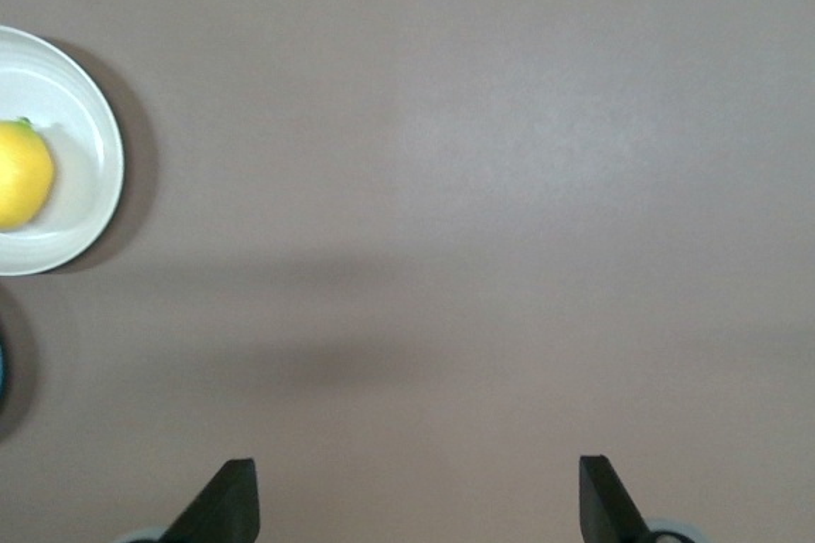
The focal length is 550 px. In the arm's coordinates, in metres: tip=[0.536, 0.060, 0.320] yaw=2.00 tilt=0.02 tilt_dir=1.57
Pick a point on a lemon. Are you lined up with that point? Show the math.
Lemon: pixel (26, 163)
Spot straight below the gripper: (435, 289)
Offset right in the image ≈ -0.311 m
Offset up in the image ≈ 0.111 m
Image right, in the arm's axes = (cos(yaw), sin(yaw)) = (cos(2.00), sin(2.00)) = (-0.416, 0.909)
Image up, in the arm's axes = (-sin(yaw), cos(yaw)) = (-0.909, -0.416)
Move = offset right * image right + offset up * image up = -0.311 * (-0.416, 0.909) + 0.111 * (-0.909, -0.416) = (0.028, -0.329) m
New position = tip + move = (0.536, 0.060) + (0.028, -0.329) = (0.564, -0.269) m
Length of the move = sqrt(0.028^2 + (-0.329)^2) = 0.330 m
Lined up (within 0.02 m)? 0.330 >= 0.02, so no
